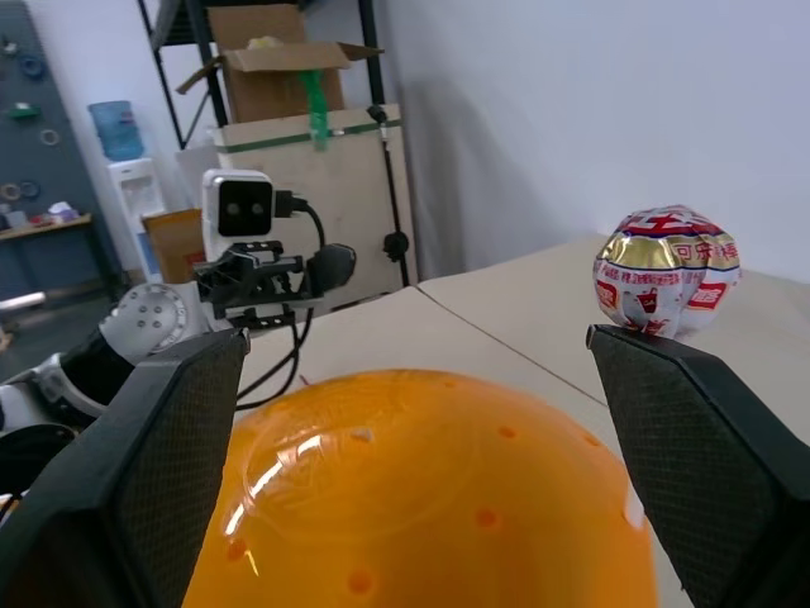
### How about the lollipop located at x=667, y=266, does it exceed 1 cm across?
yes

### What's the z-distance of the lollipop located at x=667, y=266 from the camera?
8.8 cm

